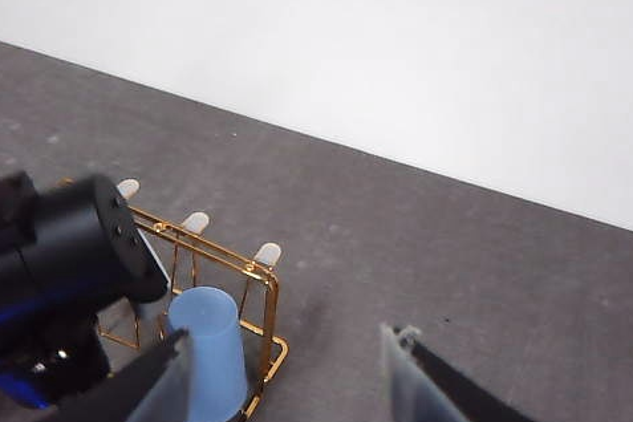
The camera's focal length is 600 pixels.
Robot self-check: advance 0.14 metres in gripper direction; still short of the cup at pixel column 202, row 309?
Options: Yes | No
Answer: Yes
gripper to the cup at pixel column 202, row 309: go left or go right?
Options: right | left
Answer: left
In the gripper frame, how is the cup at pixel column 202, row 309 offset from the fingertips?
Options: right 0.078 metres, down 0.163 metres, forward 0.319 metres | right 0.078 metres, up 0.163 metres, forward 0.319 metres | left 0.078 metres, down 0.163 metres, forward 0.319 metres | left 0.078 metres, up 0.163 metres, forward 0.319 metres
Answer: left 0.078 metres, down 0.163 metres, forward 0.319 metres
